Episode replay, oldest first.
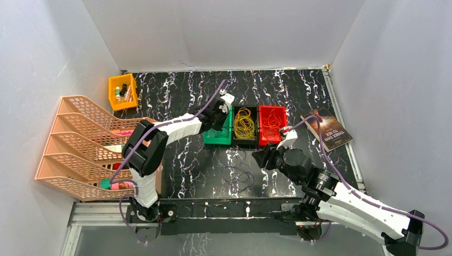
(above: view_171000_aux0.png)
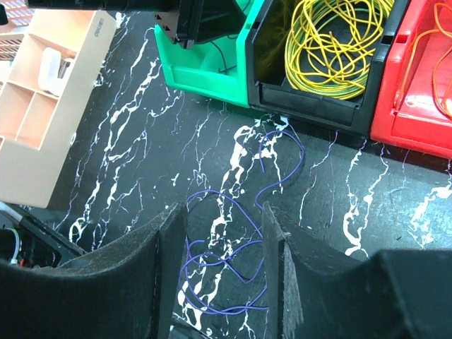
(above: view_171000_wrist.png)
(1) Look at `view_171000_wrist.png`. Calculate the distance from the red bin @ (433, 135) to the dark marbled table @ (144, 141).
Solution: 32.6 centimetres
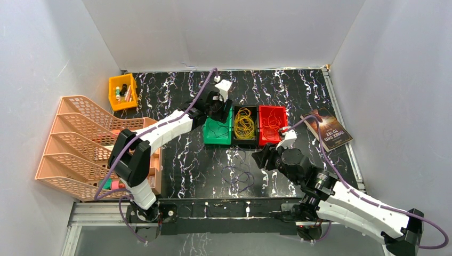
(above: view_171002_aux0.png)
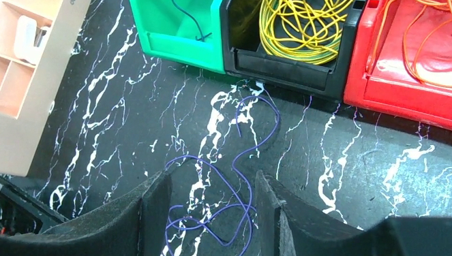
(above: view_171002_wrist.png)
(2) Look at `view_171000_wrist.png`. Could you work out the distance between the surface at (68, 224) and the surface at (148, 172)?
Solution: 15.0 centimetres
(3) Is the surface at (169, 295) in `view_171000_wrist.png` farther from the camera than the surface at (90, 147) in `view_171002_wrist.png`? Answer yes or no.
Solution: no
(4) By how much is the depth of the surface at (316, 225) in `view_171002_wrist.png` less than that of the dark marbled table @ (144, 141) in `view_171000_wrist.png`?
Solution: 33.7 centimetres
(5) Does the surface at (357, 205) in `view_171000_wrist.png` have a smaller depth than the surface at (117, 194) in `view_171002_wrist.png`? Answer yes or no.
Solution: yes
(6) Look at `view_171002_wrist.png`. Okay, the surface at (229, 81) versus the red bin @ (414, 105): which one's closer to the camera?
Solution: the red bin @ (414, 105)
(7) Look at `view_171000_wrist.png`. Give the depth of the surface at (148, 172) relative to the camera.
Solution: 39.4 centimetres
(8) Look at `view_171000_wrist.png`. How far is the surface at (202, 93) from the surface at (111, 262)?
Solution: 29.0 centimetres
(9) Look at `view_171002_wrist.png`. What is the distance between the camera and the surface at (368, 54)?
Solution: 22.3 centimetres
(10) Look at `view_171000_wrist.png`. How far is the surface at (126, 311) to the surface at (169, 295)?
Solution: 4.6 centimetres
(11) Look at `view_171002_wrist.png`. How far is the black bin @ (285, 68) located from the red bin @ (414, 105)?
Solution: 10.6 centimetres
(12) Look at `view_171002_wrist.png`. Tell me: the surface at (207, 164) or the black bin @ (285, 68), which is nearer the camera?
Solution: the black bin @ (285, 68)
